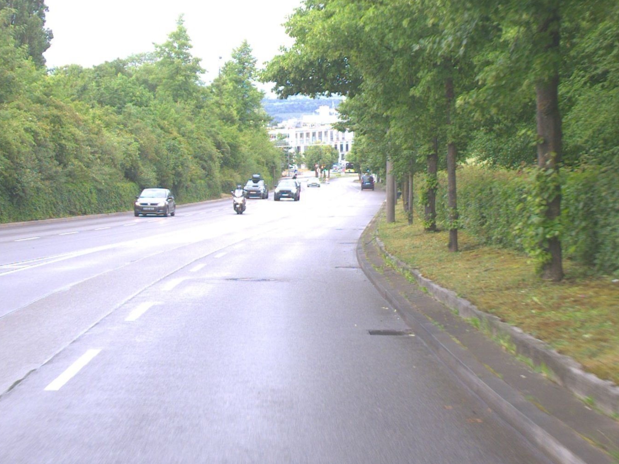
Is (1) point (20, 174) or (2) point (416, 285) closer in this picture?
(2) point (416, 285)

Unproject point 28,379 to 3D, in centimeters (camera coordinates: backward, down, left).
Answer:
(-1291, 120, 229)

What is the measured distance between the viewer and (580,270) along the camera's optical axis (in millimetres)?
19085

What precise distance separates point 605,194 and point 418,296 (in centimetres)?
372

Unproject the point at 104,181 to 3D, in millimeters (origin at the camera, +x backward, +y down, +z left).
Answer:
(-77991, -2478, 10120)

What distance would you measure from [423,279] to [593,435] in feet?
46.8

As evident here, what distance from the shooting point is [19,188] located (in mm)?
60051

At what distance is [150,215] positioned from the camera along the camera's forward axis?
3003 inches

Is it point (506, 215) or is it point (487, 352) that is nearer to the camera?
point (487, 352)

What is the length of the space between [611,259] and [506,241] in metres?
8.74

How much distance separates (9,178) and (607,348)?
46711 millimetres

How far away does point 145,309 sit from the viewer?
20.1m

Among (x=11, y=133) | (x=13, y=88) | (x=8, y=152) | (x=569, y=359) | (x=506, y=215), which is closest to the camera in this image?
(x=569, y=359)

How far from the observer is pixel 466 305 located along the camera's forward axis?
1788 cm

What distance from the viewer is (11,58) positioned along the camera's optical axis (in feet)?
221

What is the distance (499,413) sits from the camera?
1111 centimetres

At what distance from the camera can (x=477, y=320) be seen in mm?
16465

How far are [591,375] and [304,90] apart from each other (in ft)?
93.2

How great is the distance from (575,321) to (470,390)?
196cm

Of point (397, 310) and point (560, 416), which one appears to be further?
point (397, 310)

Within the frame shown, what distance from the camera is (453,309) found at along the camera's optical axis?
18.3 m

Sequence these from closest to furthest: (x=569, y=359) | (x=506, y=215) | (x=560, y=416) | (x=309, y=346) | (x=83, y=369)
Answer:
(x=560, y=416)
(x=569, y=359)
(x=83, y=369)
(x=309, y=346)
(x=506, y=215)

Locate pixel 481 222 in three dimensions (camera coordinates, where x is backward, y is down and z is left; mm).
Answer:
(-32028, -202, -3470)
